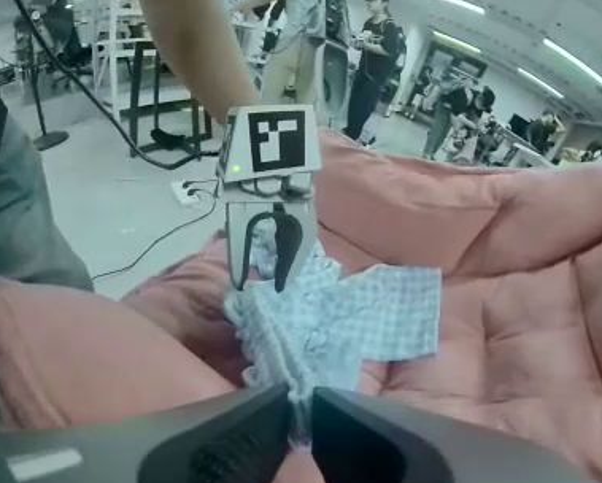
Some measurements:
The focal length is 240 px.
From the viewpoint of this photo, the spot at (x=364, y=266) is 17 in away.
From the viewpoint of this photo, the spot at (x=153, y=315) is 11 in away.
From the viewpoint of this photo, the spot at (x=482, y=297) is 13 in away.
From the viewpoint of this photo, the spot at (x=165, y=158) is 60 in away.
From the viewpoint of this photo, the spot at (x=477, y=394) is 9 in away.
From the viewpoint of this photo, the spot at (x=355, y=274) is 17 in away.
